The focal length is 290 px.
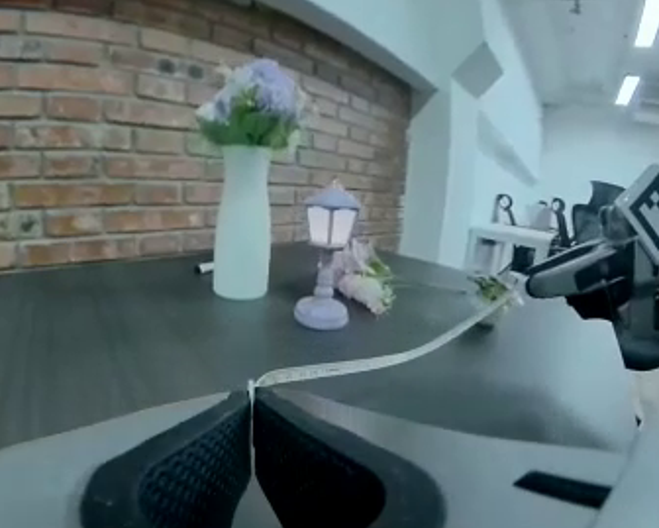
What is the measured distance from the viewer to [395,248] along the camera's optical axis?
1432 millimetres

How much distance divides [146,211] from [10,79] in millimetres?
386

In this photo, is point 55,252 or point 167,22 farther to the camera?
point 167,22

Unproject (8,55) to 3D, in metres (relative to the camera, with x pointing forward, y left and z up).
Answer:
(0.249, 0.538, 0.380)

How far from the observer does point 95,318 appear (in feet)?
0.963

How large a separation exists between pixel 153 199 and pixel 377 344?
1.725 feet

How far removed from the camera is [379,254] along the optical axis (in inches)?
35.02

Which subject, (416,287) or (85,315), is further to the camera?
(416,287)

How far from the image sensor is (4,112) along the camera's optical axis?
27.8 centimetres

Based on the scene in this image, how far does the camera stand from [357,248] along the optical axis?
526mm

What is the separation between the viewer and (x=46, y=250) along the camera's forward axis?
1.307 feet

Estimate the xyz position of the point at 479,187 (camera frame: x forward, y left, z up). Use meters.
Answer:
(2.344, -1.214, 0.582)

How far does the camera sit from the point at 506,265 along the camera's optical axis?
11.708 ft

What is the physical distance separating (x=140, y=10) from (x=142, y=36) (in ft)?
0.205

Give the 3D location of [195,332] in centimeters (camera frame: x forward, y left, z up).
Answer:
(32.4, 15.5, -8.5)

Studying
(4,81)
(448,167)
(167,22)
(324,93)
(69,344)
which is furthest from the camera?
(448,167)

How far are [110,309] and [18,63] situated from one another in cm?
49.9

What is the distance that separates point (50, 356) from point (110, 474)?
0.942ft

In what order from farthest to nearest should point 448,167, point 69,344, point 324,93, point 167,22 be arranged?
point 448,167 → point 324,93 → point 167,22 → point 69,344

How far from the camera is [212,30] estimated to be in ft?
1.806

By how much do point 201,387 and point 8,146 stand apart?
0.551 meters

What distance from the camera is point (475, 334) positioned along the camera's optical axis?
1.410 ft

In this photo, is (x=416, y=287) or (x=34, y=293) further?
(x=416, y=287)
